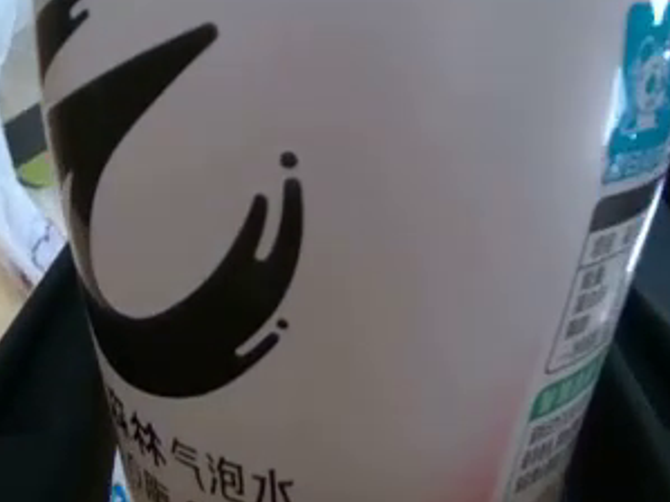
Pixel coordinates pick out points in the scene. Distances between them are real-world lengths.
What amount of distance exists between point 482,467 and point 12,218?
1.393ft

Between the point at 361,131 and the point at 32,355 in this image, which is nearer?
the point at 361,131

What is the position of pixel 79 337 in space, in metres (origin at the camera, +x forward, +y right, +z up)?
(0.093, -0.033, -0.011)

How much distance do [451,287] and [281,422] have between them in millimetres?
21

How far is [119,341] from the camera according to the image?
73 millimetres

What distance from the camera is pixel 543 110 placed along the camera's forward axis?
0.192ft

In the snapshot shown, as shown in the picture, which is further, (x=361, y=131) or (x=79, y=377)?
(x=79, y=377)

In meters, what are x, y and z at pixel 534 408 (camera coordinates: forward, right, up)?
(0.073, 0.019, -0.015)

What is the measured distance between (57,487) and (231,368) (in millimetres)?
23

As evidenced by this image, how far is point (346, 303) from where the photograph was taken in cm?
6.3

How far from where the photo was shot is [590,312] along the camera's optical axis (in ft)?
0.23

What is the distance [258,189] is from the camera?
6.0cm

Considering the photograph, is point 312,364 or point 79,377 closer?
point 312,364

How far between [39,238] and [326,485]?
1.404ft

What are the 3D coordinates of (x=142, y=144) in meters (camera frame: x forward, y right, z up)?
(0.062, -0.017, 0.009)

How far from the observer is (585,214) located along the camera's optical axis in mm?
64

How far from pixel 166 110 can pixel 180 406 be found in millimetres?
30

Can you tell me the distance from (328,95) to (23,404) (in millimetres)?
55

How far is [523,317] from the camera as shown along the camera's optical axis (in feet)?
0.22

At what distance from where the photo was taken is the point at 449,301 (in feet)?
0.21

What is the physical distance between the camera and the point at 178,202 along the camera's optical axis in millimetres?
63
